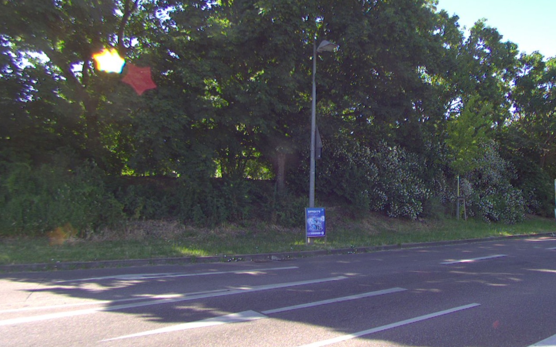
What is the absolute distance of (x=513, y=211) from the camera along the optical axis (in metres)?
23.0

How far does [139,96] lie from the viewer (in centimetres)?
1220

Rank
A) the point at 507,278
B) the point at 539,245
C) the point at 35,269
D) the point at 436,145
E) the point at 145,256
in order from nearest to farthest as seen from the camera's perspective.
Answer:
the point at 507,278 → the point at 35,269 → the point at 145,256 → the point at 539,245 → the point at 436,145

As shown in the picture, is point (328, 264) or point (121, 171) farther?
point (121, 171)

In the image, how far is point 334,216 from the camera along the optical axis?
58.7ft

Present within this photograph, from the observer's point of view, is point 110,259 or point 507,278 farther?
point 110,259

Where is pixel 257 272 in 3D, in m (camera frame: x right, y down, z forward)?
(-0.42, 2.02, 9.22)

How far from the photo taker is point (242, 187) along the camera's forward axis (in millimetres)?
17177

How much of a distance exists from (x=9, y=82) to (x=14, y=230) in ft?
16.8

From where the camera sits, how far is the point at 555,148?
1196 inches

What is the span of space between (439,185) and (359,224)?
8473 millimetres

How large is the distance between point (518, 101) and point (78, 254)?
88.9 feet

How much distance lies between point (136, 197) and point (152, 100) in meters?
3.38

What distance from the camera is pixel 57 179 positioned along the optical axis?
13.8 meters

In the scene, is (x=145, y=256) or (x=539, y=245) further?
(x=539, y=245)

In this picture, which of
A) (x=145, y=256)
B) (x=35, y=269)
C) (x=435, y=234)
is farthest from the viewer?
(x=435, y=234)

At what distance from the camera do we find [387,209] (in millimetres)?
20219

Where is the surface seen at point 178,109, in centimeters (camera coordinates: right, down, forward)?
(-279, -173, 1277)

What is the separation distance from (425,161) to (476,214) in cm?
390

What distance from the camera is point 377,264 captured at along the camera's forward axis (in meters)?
10.2

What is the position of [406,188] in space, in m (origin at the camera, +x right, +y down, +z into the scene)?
(5.92, 0.65, 19.56)

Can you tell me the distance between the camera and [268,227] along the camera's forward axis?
15.4 metres

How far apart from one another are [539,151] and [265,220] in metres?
24.2
